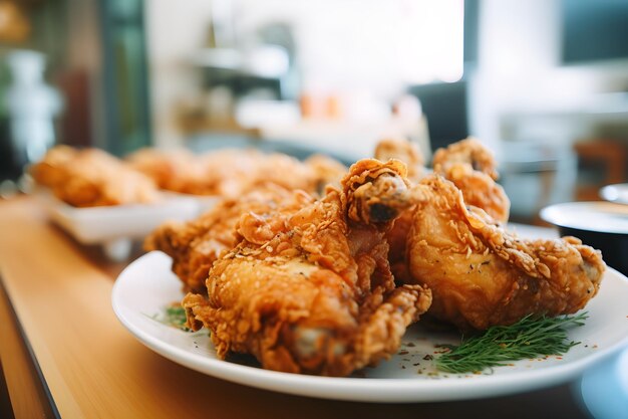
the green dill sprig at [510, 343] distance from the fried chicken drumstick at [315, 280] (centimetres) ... 10.0
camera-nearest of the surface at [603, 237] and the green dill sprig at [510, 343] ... green dill sprig at [510, 343]
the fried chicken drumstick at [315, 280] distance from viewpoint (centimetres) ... 34.2
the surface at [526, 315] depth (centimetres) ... 37.9
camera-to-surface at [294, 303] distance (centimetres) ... 33.2
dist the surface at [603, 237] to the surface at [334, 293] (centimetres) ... 18.9
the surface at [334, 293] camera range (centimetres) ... 33.7
